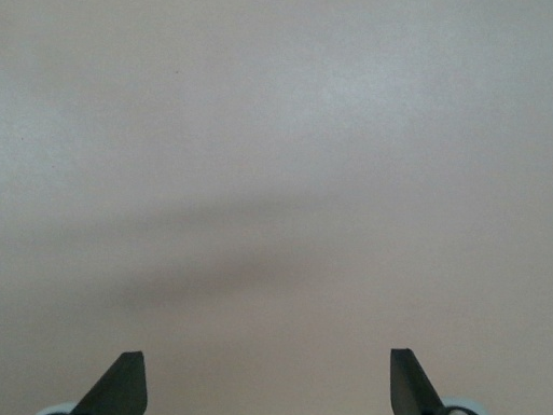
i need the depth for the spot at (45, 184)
It's roughly 633 mm from the lens.
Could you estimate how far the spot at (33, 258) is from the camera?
Estimated at 653 mm.
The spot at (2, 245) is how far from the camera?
651 mm.
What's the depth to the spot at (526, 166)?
592 mm.
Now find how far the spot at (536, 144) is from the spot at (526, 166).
approx 33 mm
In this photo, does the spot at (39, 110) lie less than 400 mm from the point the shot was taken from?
Nope
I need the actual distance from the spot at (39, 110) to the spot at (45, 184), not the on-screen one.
The distance is about 108 mm.
